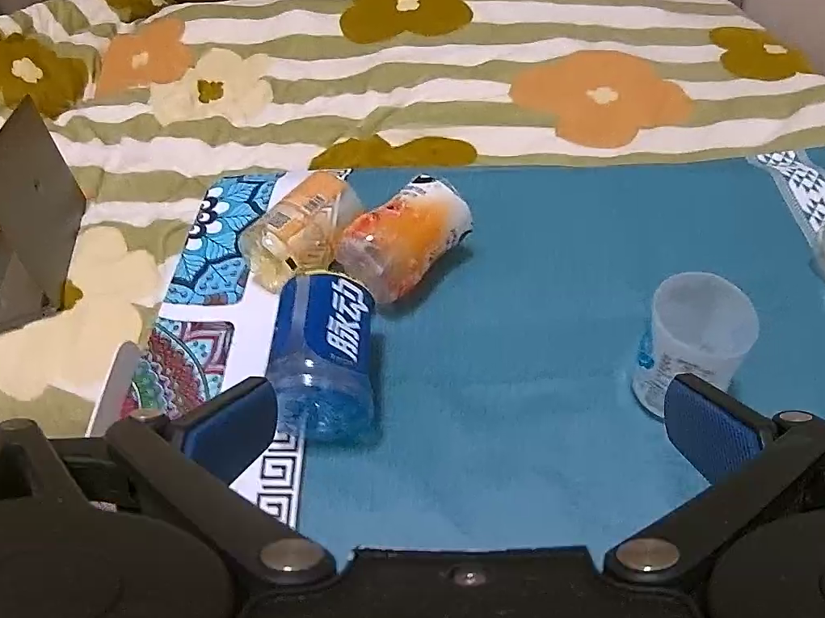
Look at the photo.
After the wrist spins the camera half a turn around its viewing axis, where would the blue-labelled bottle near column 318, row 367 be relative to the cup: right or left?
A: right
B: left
A
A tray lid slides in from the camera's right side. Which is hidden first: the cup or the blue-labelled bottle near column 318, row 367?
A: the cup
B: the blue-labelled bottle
A
